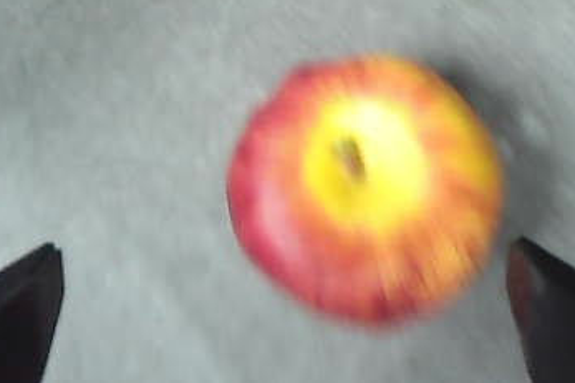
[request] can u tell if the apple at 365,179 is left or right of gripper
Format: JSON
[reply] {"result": "right"}
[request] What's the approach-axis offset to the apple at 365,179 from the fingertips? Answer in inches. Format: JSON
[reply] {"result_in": 2.3}
